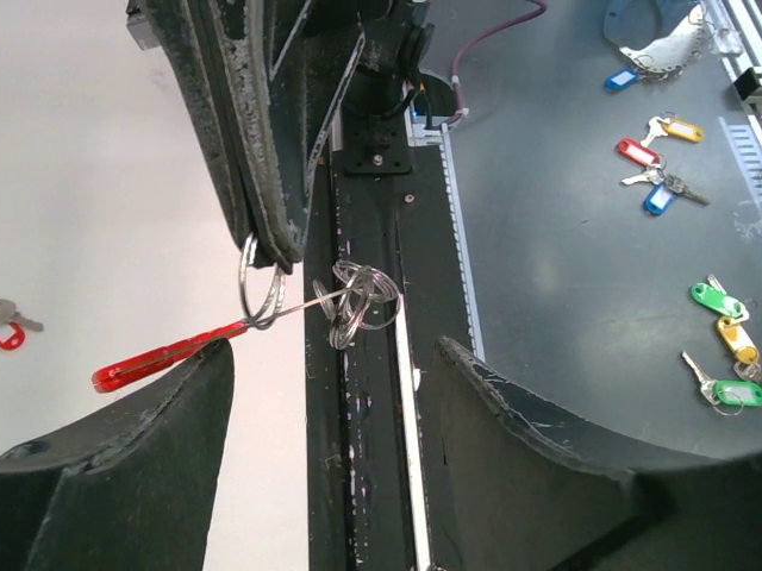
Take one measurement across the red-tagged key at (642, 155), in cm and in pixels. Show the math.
Real size ≈ 4.9 cm
Edges: (618, 143), (658, 163)
Apparent size = √((658 − 618)² + (163 − 143)²) = 45 px
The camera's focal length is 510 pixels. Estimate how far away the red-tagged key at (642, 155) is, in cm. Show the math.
Distance = focal length × real size ÷ apparent size = 510 × 4.9 ÷ 45 = 55.5 cm
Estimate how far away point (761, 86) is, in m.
0.598
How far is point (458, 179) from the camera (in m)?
0.543
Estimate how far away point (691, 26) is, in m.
0.659
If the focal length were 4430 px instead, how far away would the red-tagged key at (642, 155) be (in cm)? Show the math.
Distance = focal length × real size ÷ apparent size = 4430 × 4.9 ÷ 45 = 482.4 cm
